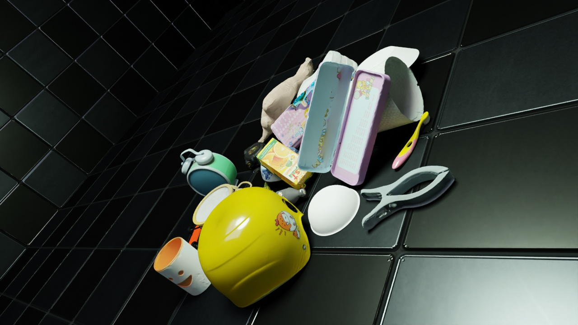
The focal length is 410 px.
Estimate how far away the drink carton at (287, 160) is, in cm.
91.0
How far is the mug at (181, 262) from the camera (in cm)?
88.3
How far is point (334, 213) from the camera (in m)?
0.749
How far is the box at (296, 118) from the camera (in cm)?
100.3
